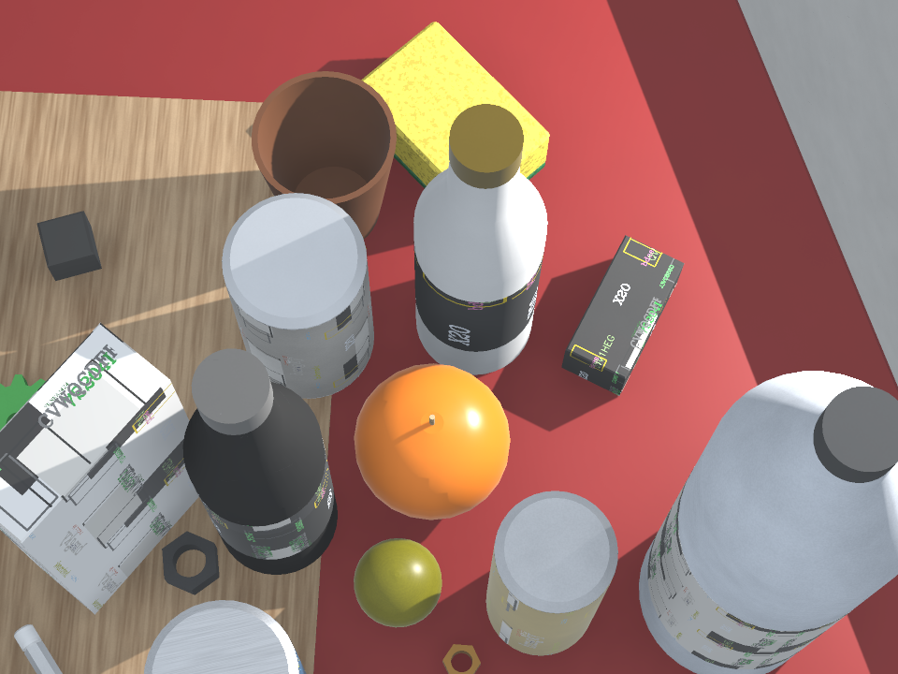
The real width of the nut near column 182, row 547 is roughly 3 centimeters.
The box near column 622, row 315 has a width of 3 centimeters.
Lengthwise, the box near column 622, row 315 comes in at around 7 centimeters.
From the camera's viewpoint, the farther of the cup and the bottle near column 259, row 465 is the cup.
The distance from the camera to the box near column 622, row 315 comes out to 94 centimeters.
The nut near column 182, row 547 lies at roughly 92 centimeters from the camera.
